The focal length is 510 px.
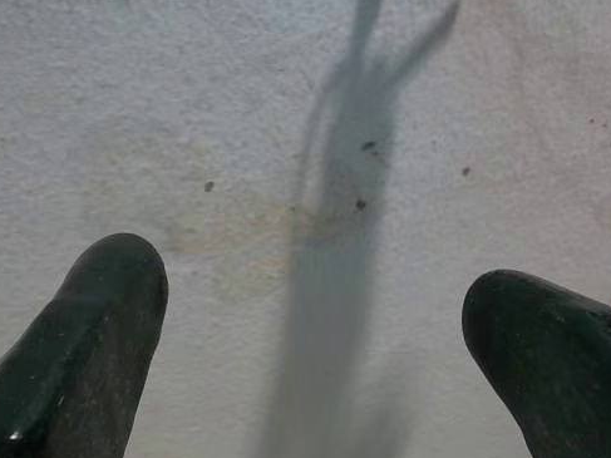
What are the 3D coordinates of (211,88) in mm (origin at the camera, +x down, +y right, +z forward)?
(-48, -32, 173)

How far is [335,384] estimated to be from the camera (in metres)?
0.259

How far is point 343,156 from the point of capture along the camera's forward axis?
20.2cm

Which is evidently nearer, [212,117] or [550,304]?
[550,304]

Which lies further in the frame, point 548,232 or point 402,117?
point 548,232

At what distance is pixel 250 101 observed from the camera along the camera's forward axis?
0.180m

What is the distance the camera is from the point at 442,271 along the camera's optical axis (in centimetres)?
24.3

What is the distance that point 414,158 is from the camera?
0.694 ft

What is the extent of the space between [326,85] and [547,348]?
0.133 meters

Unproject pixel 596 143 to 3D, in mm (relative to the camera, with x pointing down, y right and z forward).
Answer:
(-38, 131, 234)

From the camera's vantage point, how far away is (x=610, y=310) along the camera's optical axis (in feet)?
0.252

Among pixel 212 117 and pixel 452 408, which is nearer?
pixel 212 117

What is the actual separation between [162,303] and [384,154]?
131mm

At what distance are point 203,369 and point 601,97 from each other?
21.1 centimetres

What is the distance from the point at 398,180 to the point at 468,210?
3.9cm

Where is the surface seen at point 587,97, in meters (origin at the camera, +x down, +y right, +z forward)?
(-0.056, 0.119, 0.220)

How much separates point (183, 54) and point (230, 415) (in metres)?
0.169

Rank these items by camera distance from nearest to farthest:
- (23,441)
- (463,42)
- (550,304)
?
(23,441) → (550,304) → (463,42)

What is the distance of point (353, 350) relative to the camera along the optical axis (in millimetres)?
252

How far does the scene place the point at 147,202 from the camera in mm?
185

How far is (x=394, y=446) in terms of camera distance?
293 mm

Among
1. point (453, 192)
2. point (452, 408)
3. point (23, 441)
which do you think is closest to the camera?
point (23, 441)
